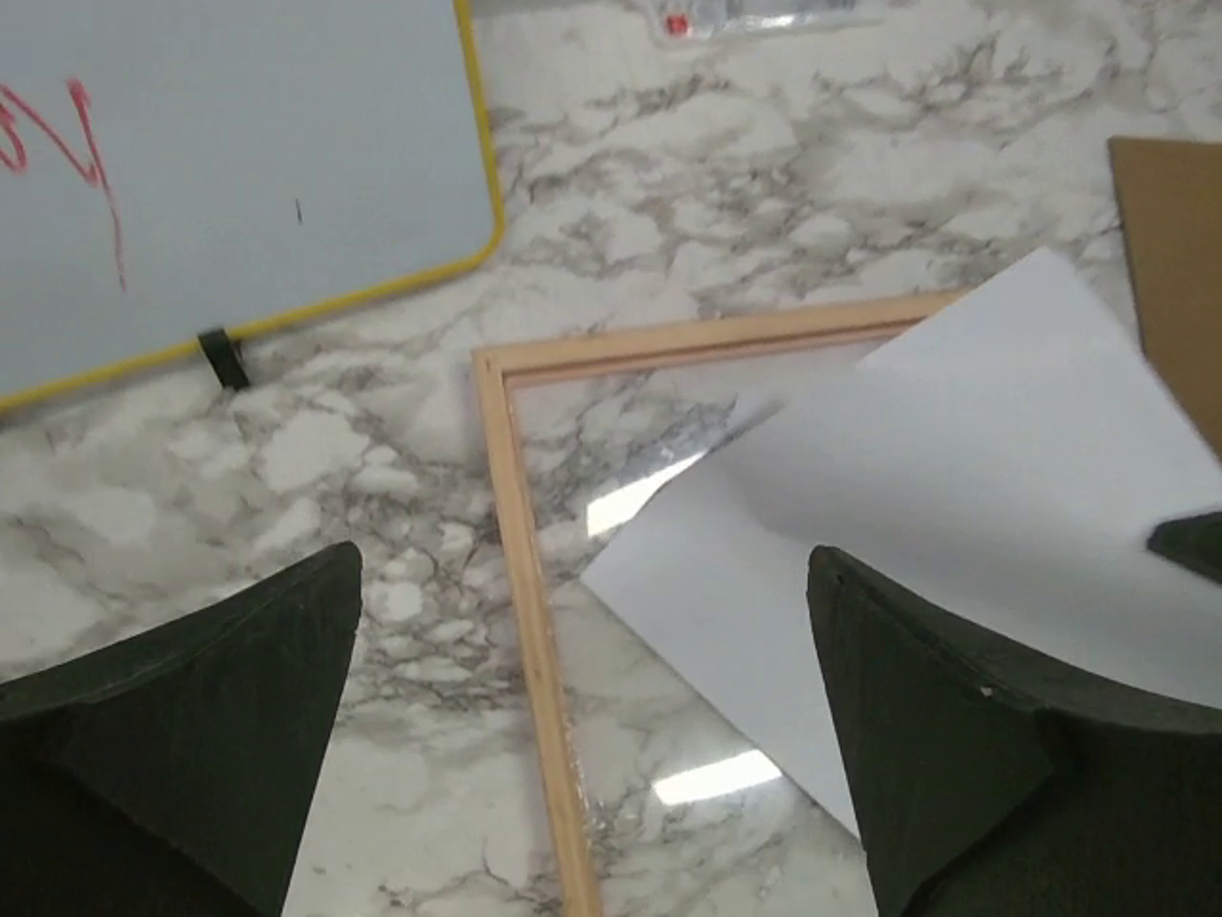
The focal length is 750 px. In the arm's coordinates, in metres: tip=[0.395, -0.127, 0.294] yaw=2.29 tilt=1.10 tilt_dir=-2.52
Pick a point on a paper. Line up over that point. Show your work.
Paper: at (1051, 447)
Where the gripper would land: (518, 606)
Offset right in the picture ~ 0.224 m
Offset up in the picture ~ 0.064 m
Picture right, in the arm's axes = (cos(yaw), sin(yaw)) = (cos(2.29), sin(2.29)) = (-0.659, 0.752)
Picture up, in the arm's axes = (-sin(yaw), cos(yaw)) = (-0.752, -0.659)
Move = offset right * picture right + offset up * picture up = 0.224 * (-0.659, 0.752) + 0.064 * (-0.752, -0.659) = (-0.196, 0.126) m
New position = tip + move = (0.395, -0.127) + (-0.196, 0.126) = (0.199, -0.001) m
Length of the move = sqrt((-0.196)**2 + 0.126**2) = 0.233 m
Lined up to begin with (within 0.02 m)? 0.233 >= 0.02, so no
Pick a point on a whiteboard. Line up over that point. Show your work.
Whiteboard: at (243, 167)
Where the gripper would land: (518, 606)
Offset right in the picture ~ -0.137 m
Offset up in the picture ~ 0.199 m
Picture right, in the arm's axes = (cos(yaw), sin(yaw)) = (cos(2.29), sin(2.29)) = (-0.659, 0.752)
Picture up, in the arm's axes = (-sin(yaw), cos(yaw)) = (-0.752, -0.659)
Move = offset right * picture right + offset up * picture up = -0.137 * (-0.659, 0.752) + 0.199 * (-0.752, -0.659) = (-0.059, -0.234) m
New position = tip + move = (0.395, -0.127) + (-0.059, -0.234) = (0.336, -0.361) m
Length of the move = sqrt((-0.059)**2 + (-0.234)**2) = 0.241 m
Lined up to begin with (within 0.02 m)? 0.241 >= 0.02, so no
